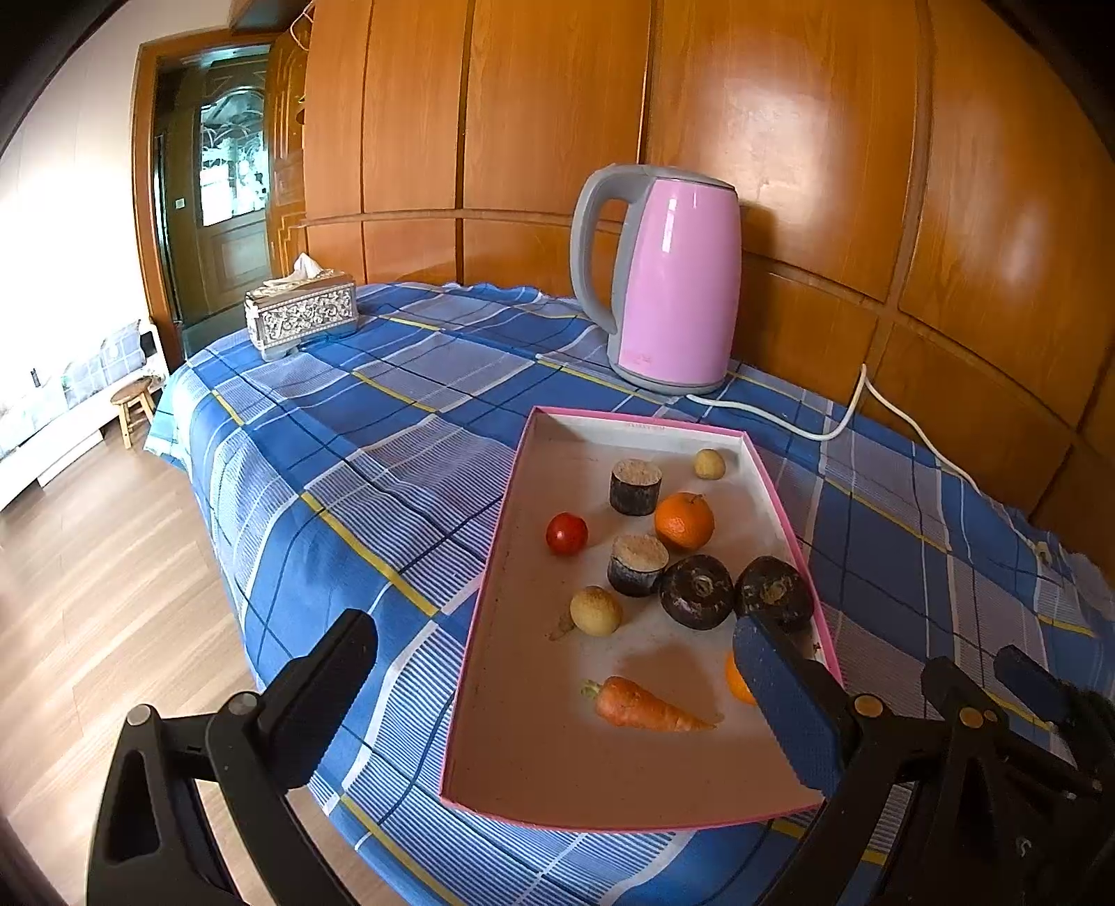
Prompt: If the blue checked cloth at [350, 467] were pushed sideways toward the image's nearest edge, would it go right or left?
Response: left

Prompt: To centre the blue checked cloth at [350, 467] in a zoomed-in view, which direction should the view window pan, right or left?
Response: left

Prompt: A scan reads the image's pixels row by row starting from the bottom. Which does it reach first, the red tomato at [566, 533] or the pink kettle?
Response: the red tomato

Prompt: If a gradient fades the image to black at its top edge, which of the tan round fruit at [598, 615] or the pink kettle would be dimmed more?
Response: the pink kettle

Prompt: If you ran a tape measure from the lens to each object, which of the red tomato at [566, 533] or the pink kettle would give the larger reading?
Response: the pink kettle

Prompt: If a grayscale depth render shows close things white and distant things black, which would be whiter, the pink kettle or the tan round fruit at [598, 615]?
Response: the tan round fruit

